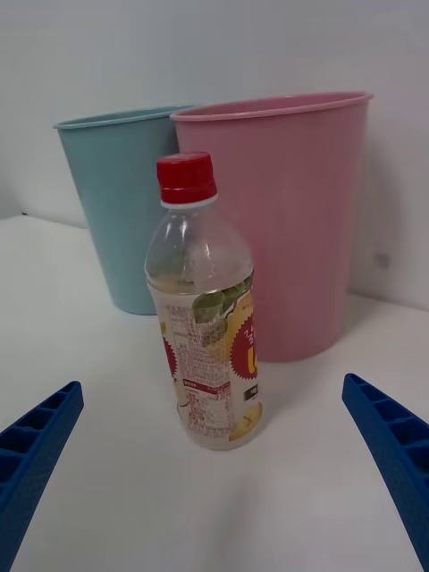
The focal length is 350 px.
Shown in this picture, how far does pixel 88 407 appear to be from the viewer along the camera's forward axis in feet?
1.039

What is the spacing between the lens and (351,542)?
0.204 m

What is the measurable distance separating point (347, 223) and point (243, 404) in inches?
6.71

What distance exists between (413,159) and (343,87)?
0.095 metres

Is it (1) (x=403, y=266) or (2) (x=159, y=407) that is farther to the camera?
(1) (x=403, y=266)

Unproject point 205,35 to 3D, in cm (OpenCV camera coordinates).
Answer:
(-0.6, -28.5, 39.0)

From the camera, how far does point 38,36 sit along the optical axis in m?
0.557

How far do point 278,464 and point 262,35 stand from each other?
0.399 meters

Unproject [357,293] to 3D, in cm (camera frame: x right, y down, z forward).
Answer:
(17.7, 0.6, 42.2)

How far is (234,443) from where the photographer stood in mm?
262

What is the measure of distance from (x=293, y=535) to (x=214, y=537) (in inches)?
1.91

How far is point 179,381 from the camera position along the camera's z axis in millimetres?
244

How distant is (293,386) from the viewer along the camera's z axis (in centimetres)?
31.2

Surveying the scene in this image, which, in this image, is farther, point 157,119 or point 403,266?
point 403,266

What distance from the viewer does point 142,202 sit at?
359 millimetres

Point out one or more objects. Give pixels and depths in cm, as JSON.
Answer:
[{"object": "red cap", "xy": [187, 180], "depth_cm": 18.1}, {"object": "bottle", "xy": [207, 313], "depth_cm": 20.3}]

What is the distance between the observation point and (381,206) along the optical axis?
36.2cm

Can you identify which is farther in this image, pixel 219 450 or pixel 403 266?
pixel 403 266
